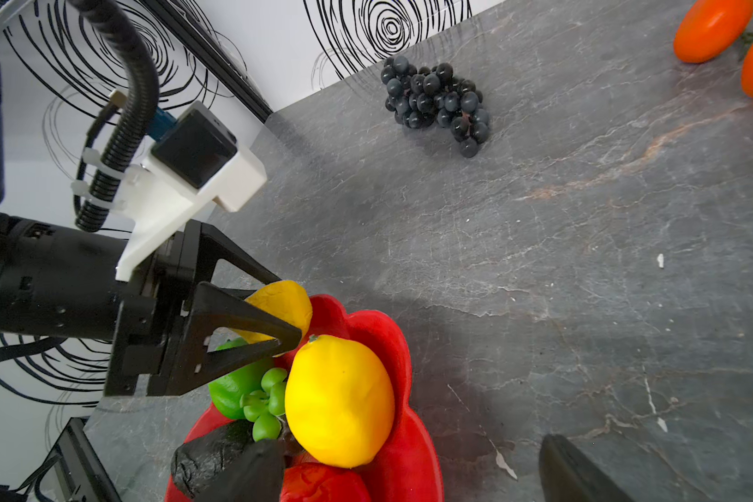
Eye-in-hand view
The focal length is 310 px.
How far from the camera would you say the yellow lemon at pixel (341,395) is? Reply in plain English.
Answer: Looks like 18.6 centimeters.
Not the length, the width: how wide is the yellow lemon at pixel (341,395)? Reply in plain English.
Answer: Probably around 7.1 centimeters.
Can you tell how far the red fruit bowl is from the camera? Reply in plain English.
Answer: 20.6 centimeters or so.
